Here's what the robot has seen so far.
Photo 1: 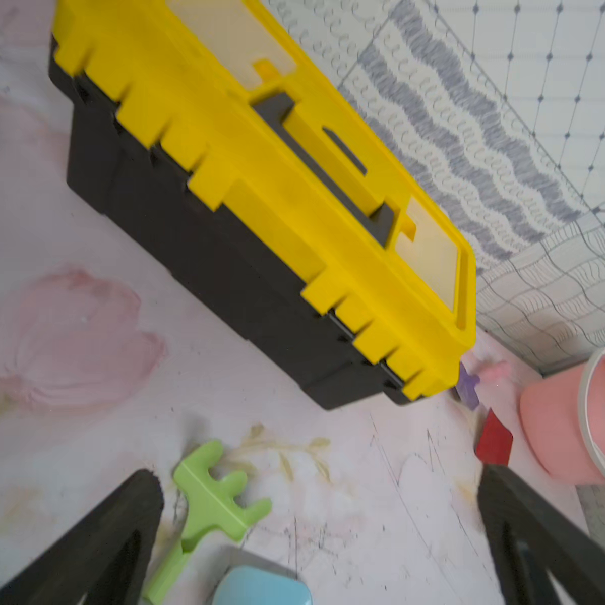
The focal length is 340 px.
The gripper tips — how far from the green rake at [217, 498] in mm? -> 203 millimetres
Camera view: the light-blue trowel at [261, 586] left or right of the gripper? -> left
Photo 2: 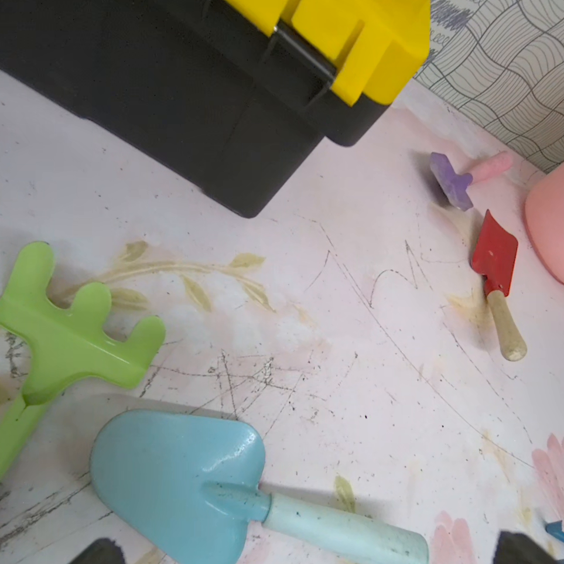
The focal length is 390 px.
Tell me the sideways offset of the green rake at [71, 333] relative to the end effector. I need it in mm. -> 116 millimetres to the left
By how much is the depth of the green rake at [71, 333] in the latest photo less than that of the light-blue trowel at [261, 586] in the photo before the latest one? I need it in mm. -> 54 millimetres
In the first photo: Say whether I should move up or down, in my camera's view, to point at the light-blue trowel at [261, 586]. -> down
